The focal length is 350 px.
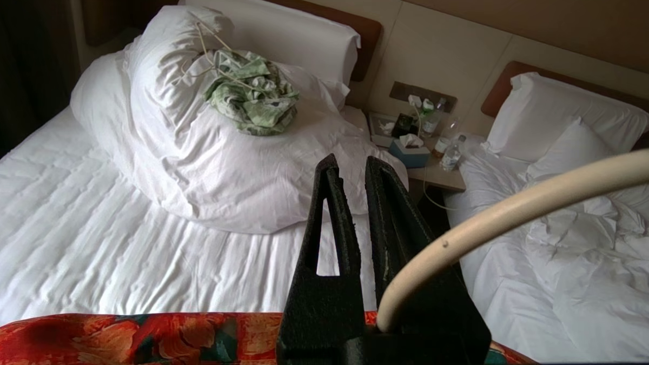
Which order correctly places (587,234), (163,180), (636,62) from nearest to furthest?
(163,180)
(587,234)
(636,62)

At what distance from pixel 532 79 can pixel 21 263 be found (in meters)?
1.968

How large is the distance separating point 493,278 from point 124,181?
129.0 cm

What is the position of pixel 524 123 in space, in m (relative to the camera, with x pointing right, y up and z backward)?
(0.970, 0.286, -1.666)

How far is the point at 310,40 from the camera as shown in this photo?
1400 mm

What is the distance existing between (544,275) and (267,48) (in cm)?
133.0

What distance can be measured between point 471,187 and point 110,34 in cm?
168.1

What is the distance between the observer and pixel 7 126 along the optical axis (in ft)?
5.448

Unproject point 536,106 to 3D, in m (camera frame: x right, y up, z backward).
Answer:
(1.004, 0.361, -1.625)

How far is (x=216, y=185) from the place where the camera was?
0.976m

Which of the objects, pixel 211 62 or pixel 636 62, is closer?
pixel 211 62

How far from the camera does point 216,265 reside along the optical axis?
0.950 meters

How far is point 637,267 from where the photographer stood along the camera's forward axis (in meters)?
1.060

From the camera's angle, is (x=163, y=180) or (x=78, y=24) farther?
(x=78, y=24)

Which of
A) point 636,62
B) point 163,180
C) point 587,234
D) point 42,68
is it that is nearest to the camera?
point 163,180

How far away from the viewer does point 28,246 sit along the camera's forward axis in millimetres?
861

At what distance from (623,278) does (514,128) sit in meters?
0.868

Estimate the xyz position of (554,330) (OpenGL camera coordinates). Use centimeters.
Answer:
(70.1, -45.2, -104.6)

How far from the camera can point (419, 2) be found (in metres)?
1.475

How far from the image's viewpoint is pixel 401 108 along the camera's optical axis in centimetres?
184.2

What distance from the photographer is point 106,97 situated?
111.2 cm

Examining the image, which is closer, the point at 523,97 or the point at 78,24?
the point at 78,24

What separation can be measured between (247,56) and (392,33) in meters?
0.818
